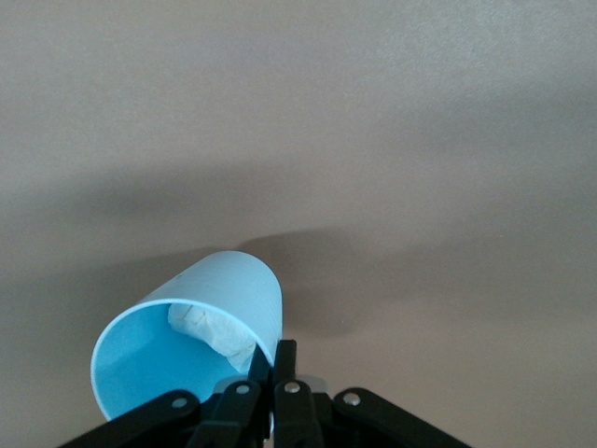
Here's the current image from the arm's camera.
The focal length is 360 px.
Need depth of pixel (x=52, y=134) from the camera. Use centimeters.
21.4 cm
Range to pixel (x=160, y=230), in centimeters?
23.0 cm
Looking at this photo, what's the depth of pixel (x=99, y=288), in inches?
9.6 in
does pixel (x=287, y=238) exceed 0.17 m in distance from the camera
Yes
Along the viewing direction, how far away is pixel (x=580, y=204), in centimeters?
21.4 cm
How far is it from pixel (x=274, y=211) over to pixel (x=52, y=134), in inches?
5.5 in
